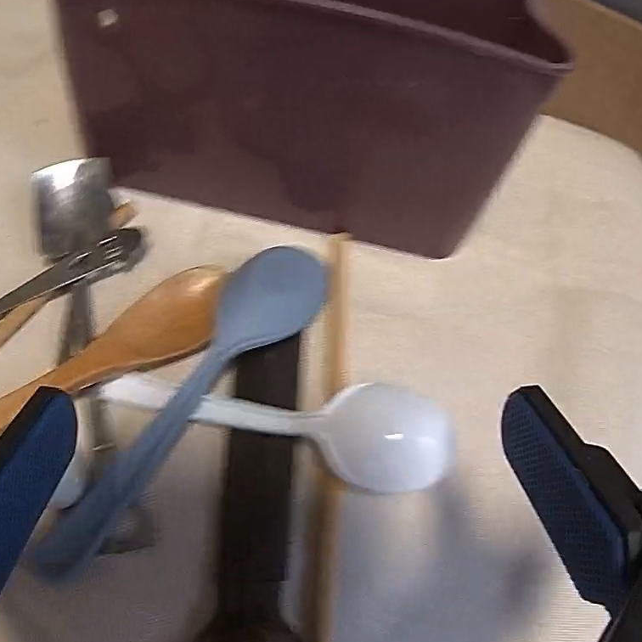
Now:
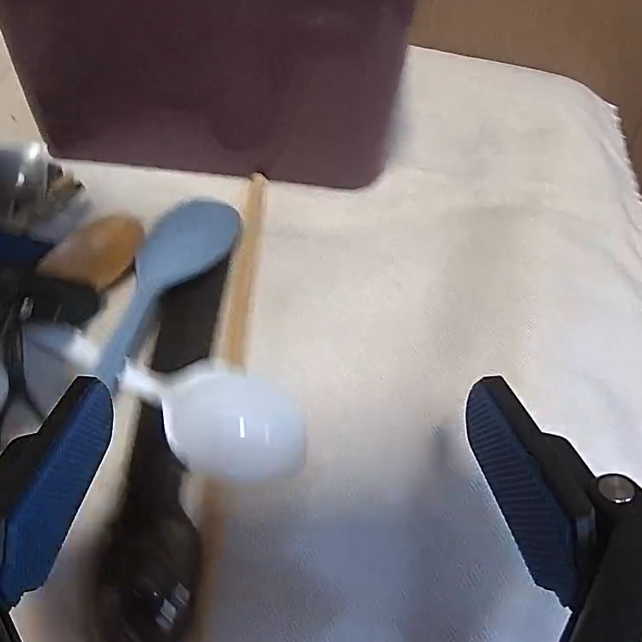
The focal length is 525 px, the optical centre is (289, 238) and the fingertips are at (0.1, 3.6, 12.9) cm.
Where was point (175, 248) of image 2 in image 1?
[260, 302]
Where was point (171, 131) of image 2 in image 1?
[245, 171]
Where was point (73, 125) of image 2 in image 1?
[130, 149]
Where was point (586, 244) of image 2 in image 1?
out of view
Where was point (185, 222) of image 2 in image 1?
[270, 273]
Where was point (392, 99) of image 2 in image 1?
[499, 174]
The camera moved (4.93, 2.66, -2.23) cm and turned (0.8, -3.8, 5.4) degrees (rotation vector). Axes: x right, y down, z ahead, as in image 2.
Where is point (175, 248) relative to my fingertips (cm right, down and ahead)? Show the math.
Same point in image 1: (260, 302)
Lens distortion: small
Without the rotation = (260, 302) rotated by (-0.8, 3.8, -5.4) degrees = (301, 310)
Disparity in x = 301 − 175 = 126 px
Pixels from centre = 301 − 289 = 12 px
Depth = (focal length × move right − pixels from centre × move ahead) / disparity = (525 × 4.93 − 12 × (-2.23)) / 126 = (2588.25 − (-26.76)) / 126 = 2615.01 / 126 = 20.8 cm
Right of the camera = (x − centre x) × depth / focal length = (175 − 289) × 20.8 / 525 = -4.5 cm
Down from the camera = (y − centre y) × depth / focal length = (248 − 238) × 20.8 / 525 = 0.4 cm
From the fingertips = (right, down, depth) − fingertips = (-4.5, 0.4, 20.8) − (0.1, 3.6, 12.9) = (-4.6, -3.2, 7.9) cm
Between the fingers? no
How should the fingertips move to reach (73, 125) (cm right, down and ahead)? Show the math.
Same point in image 1: (130, 149)
Lens distortion: too large to triangulate
Depth ≈ 23.3 cm
Right of the camera ≈ -10.4 cm
Down from the camera ≈ -5.5 cm
From the fingertips = (right, down, depth) − fingertips = (-10.4, -5.5, 23.3) − (0.1, 3.6, 12.9) = (-10.5, -9.1, 10.4) cm
Between the fingers? no
